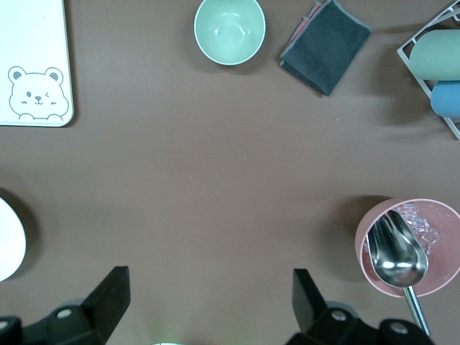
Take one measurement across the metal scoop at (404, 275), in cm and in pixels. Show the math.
Actual size ~ 7.7 cm
Opposite edges: (391, 285), (427, 260)
Size in the image = sqrt((427 - 391)**2 + (285 - 260)**2) = 44 px
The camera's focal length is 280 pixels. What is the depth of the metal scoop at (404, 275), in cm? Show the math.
Depth = focal length * actual size / size in the image = 280 * 7.7 / 44 = 49.0 cm
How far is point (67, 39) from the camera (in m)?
0.51
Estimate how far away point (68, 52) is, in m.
0.52
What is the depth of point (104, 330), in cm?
12.0
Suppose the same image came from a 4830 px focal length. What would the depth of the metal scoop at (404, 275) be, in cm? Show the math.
Depth = focal length * actual size / size in the image = 4830 * 7.7 / 44 = 845.2 cm
